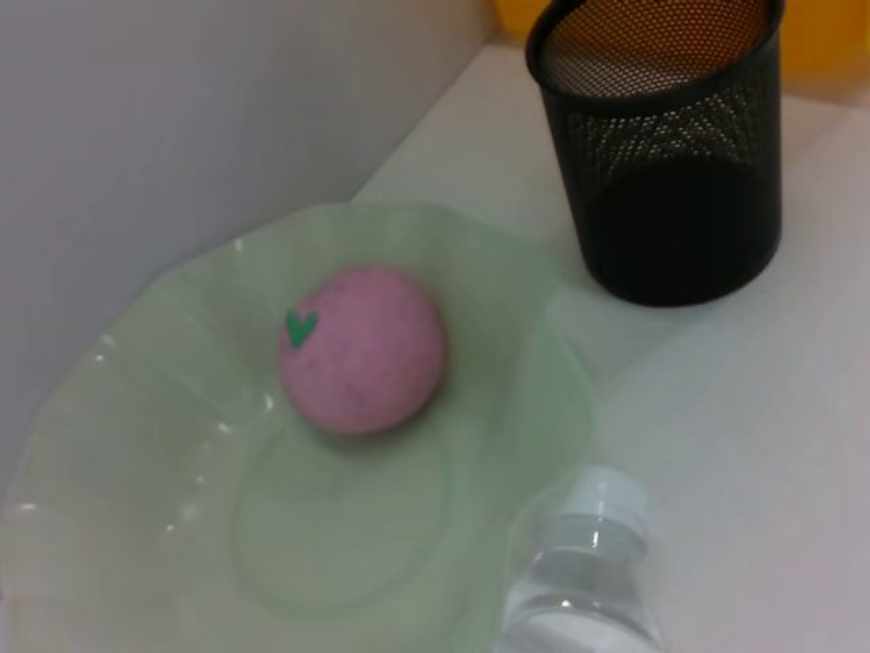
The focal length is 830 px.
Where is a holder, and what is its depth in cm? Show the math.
Pixel: (661, 150)
Edge pixels: (556, 153), (780, 153)
Size in pixels = 780 - 556 = 224 px
Actual size ≈ 7.8 cm
Distance = focal length · actual size / size in pixels = 830 · 7.8 / 224 = 28.9 cm
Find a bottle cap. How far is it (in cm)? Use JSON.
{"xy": [594, 505], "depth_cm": 28.3}
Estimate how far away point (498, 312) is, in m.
0.302
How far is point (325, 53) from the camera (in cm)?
39.2
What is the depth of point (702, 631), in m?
0.248
